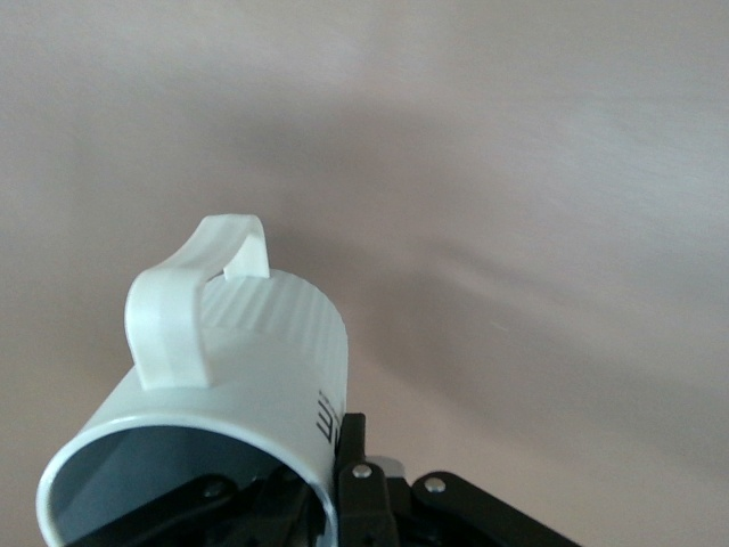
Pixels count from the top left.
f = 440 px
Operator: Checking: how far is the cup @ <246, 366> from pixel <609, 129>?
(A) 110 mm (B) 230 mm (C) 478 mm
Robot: B
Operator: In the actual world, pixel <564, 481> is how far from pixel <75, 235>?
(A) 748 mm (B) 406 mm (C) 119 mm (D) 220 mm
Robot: B
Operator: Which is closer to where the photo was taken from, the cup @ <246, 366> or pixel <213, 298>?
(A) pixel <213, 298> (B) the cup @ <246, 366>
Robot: B
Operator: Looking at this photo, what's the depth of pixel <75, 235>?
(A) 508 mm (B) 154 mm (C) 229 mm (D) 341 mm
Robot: D
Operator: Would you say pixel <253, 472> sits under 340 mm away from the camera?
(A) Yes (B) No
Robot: A
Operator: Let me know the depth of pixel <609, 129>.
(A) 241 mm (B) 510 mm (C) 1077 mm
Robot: A
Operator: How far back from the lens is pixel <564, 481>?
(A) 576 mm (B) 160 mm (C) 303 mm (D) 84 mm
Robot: C
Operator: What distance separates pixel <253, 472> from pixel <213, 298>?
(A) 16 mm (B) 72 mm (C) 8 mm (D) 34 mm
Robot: B
